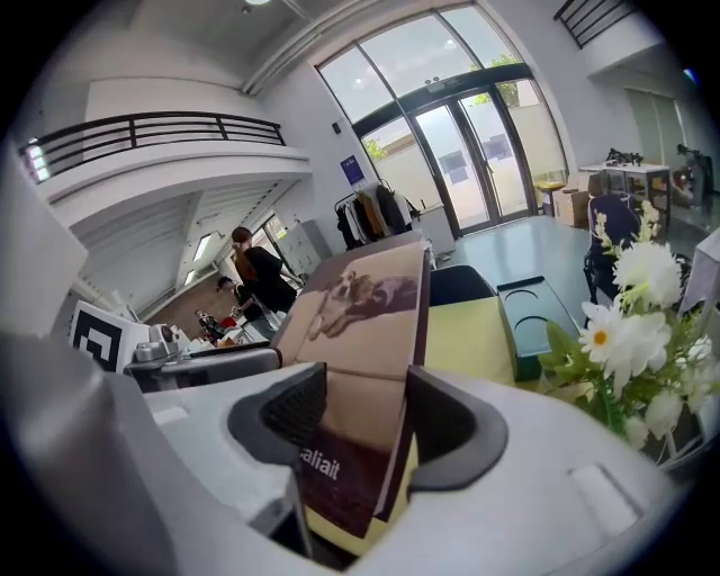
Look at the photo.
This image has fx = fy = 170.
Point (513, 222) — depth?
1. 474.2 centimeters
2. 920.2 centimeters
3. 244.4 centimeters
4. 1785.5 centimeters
3
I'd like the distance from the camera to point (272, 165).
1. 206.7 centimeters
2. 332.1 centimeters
1
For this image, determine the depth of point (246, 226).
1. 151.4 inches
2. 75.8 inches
1
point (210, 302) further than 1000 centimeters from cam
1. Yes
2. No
2
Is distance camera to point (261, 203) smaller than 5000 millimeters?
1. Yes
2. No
1
